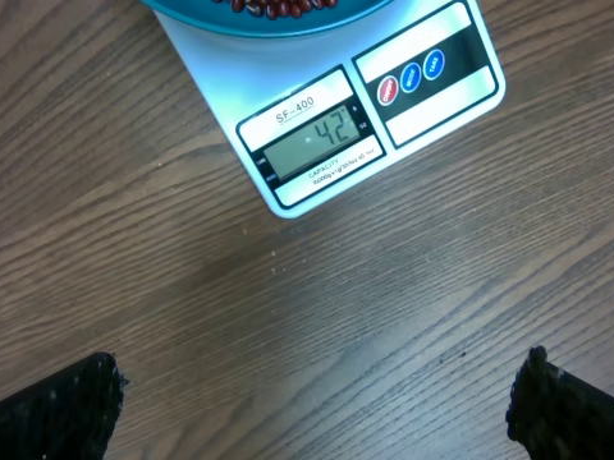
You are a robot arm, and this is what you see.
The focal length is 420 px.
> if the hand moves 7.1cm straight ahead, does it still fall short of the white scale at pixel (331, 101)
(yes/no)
Yes
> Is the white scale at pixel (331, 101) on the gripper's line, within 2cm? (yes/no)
No
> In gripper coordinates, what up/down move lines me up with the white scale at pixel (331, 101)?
3.6cm up
